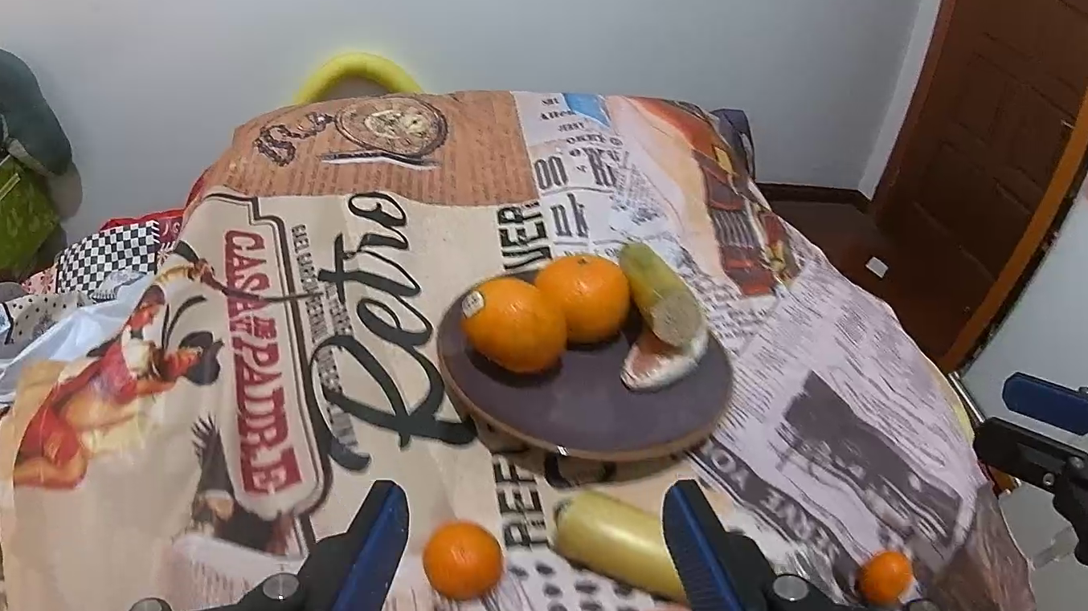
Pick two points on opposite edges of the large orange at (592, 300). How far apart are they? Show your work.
Actual size ≈ 6.1 cm
Edges: (566, 257), (614, 335)
Apparent size = √((614 − 566)² + (335 − 257)²) = 92 px
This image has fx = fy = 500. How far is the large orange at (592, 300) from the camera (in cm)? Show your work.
Distance = focal length × actual size / apparent size = 500 × 6.1 / 92 = 33.2 cm
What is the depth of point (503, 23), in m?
1.054
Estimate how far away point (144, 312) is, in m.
0.257
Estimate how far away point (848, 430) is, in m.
0.305
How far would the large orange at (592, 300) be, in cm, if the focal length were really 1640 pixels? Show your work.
Distance = focal length × actual size / apparent size = 1640 × 6.1 / 92 = 108.7 cm
